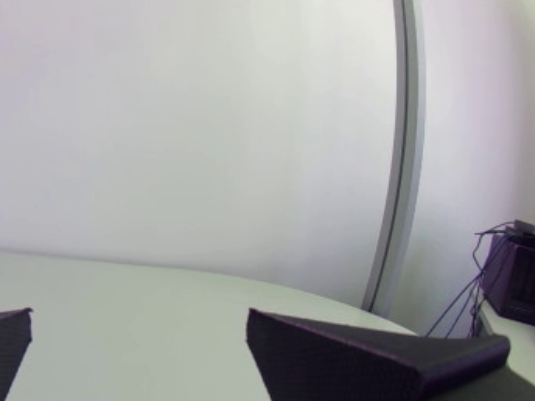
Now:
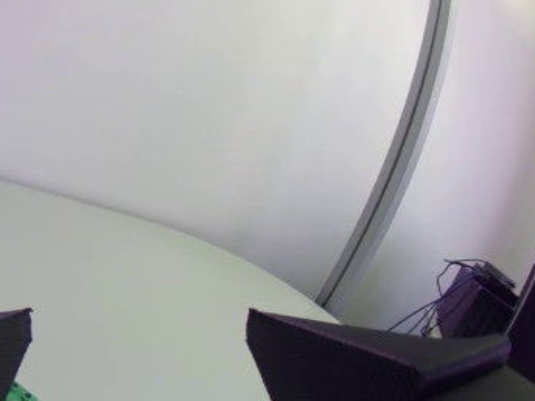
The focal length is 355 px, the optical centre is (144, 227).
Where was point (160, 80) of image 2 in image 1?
[162, 126]
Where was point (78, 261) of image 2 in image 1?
[116, 315]
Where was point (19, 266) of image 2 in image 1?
[57, 327]
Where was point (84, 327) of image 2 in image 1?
[134, 373]
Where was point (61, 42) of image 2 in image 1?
[59, 109]
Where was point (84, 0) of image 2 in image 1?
[73, 64]
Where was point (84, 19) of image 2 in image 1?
[77, 82]
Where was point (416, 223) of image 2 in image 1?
[438, 207]
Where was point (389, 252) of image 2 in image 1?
[421, 244]
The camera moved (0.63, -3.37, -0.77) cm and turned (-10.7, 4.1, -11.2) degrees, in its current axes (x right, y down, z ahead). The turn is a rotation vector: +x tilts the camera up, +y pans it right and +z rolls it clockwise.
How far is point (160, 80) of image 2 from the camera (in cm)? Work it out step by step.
Same point in image 1: (162, 126)
Lens distortion: too large to triangulate
Depth by eye ~ 71.5 cm
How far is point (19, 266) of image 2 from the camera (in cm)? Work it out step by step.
Same point in image 1: (57, 327)
Lens distortion: too large to triangulate
Depth by eye ~ 48.7 cm
